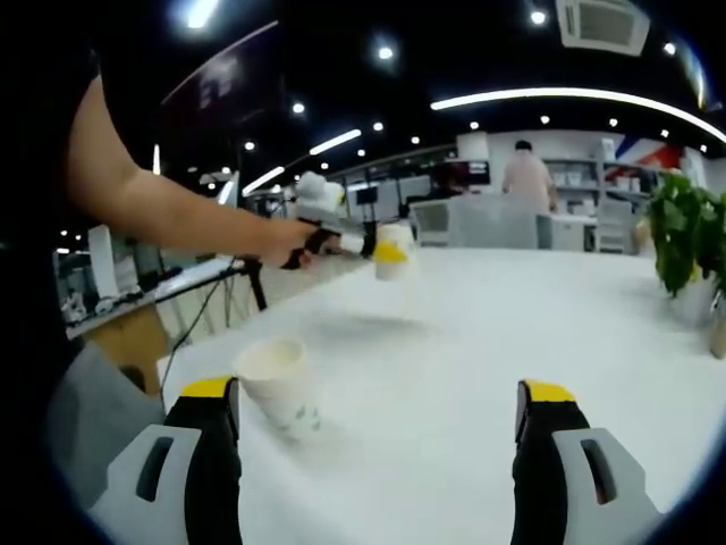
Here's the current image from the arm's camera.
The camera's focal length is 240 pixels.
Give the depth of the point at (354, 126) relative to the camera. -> 4.122 metres.
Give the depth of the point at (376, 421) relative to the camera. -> 0.240 metres.
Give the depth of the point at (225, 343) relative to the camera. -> 0.460 metres.
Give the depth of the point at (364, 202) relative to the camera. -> 4.859 metres.
